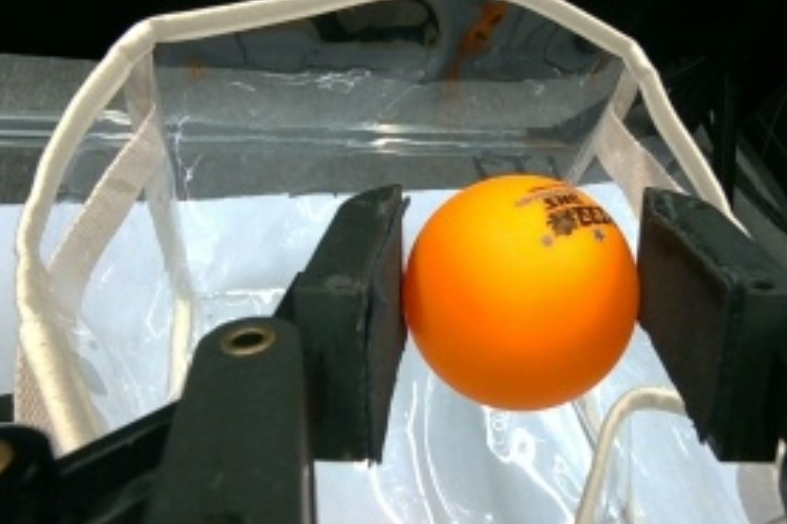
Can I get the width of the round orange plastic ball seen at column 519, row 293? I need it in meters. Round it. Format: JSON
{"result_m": 0.03}

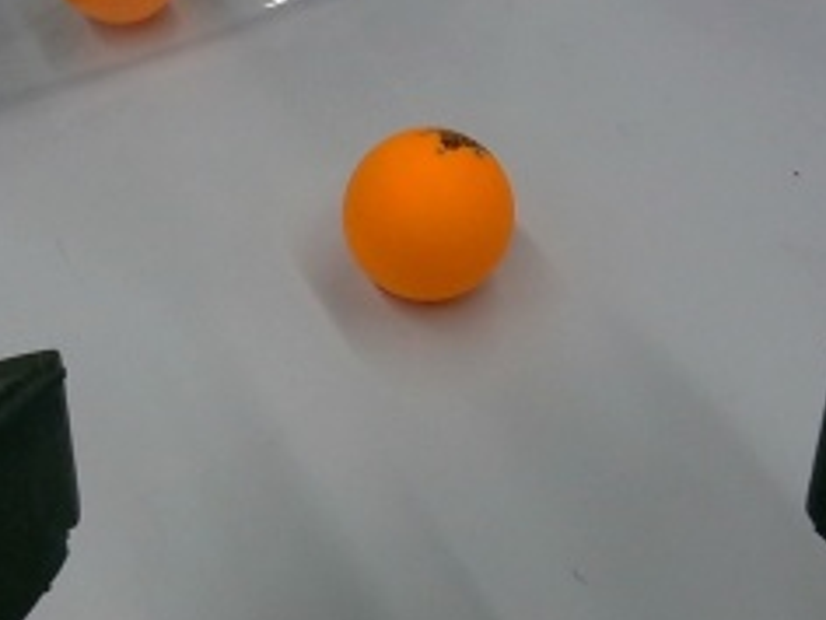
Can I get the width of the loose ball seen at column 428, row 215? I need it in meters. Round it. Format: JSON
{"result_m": 0.04}

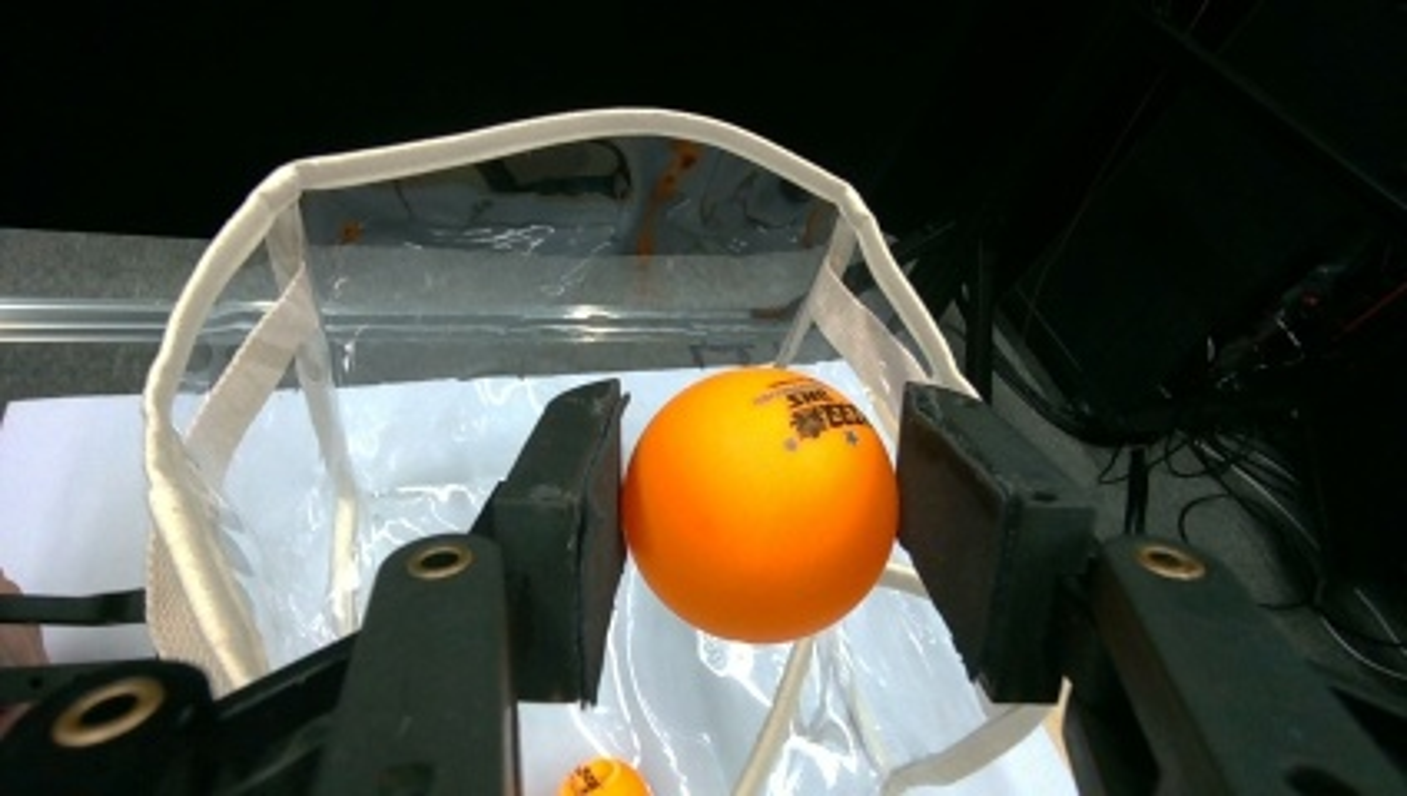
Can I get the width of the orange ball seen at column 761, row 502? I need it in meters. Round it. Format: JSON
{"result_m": 0.03}

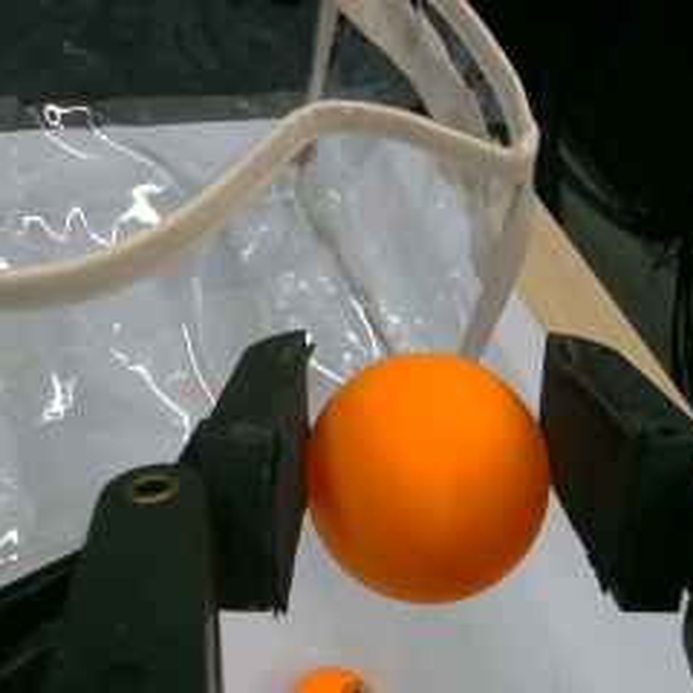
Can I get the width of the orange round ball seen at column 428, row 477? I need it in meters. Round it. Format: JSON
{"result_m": 0.03}

